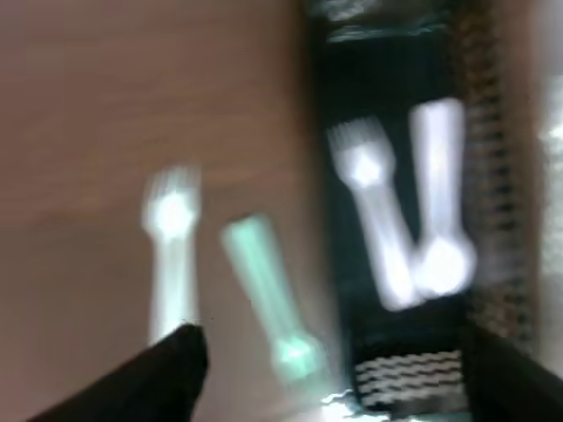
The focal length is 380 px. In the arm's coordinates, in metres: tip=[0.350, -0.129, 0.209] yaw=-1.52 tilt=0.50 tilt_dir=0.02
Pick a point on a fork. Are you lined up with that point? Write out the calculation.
Fork: at (358, 142)
Spot straight below the gripper: (322, 263)
Offset right in the image ≈ 0.029 m
Offset up in the image ≈ 0.100 m
Image right, in the arm's axes = (cos(yaw), sin(yaw)) = (cos(-1.52), sin(-1.52)) = (0.051, -0.999)
Image up, in the arm's axes = (-sin(yaw), cos(yaw)) = (0.999, 0.051)
Move = offset right × image right + offset up × image up = 0.029 × (0.051, -0.999) + 0.100 × (0.999, 0.051) = (0.101, -0.024) m
Target = tip + move = (0.350, -0.129) + (0.101, -0.024) = (0.451, -0.153) m
Distance to move = √(0.101² + (-0.024)²) = 0.104 m
Lined up (within 0.02 m)? 0.104 ≥ 0.02, so no
